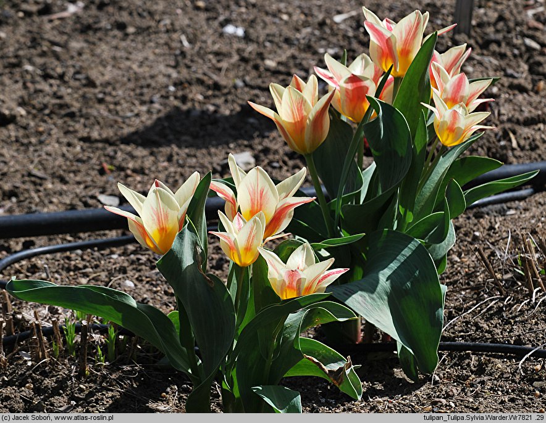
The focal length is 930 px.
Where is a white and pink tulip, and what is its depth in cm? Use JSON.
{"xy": [261, 196], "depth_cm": 77.1}
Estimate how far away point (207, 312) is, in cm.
77.1
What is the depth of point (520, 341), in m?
0.977
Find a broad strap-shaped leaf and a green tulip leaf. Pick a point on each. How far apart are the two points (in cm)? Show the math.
Broad strap-shaped leaf: at (110, 311), depth ≈ 78.8 cm
Green tulip leaf: at (399, 293), depth ≈ 83.2 cm
Gap in the image plane ≈ 25.1 cm
Depth gap = 83.2 − 78.8 = 4.4 cm
Straight-line distance = √(gap in the image plane² + depth gap²) = √(25.1² + 4.4²) = 25.5 cm
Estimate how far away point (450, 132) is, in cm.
83.6
